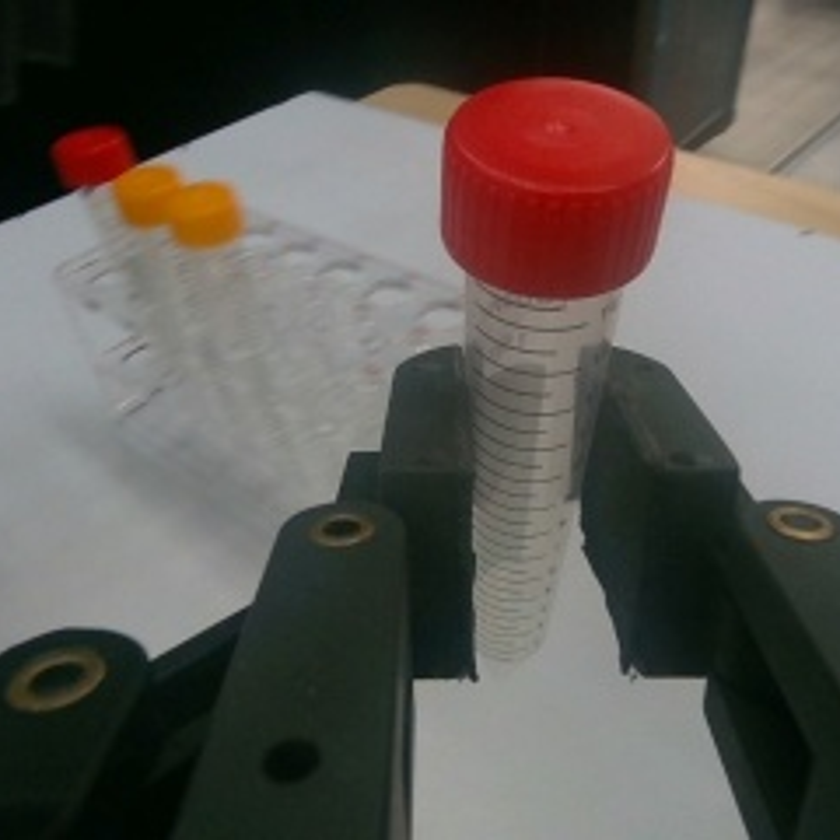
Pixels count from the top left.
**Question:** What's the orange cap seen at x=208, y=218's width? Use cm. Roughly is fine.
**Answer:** 2

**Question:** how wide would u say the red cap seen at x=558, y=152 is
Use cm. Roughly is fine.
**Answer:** 2

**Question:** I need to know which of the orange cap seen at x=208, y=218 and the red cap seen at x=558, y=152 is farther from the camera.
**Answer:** orange cap

